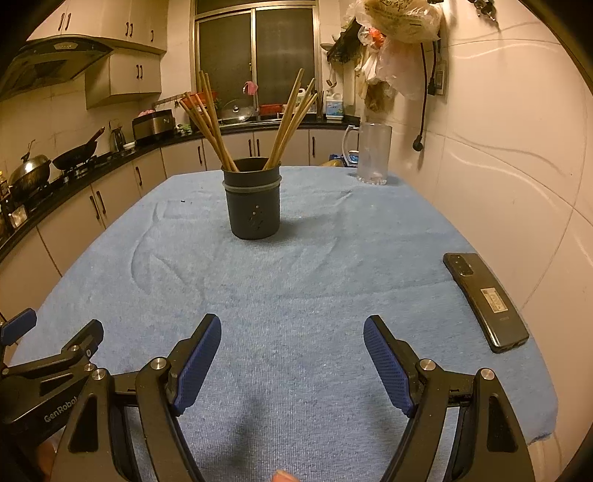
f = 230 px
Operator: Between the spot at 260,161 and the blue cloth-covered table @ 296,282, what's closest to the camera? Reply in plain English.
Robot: The blue cloth-covered table @ 296,282.
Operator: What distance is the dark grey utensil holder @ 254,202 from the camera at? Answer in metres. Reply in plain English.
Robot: Around 0.290 m.
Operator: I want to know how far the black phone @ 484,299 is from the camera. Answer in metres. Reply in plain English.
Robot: It's about 0.199 m away.
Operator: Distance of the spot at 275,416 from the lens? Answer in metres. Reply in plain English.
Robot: 0.127 m or so.
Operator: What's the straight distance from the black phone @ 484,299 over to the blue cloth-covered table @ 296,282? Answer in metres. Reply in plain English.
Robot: Approximately 0.233 m.
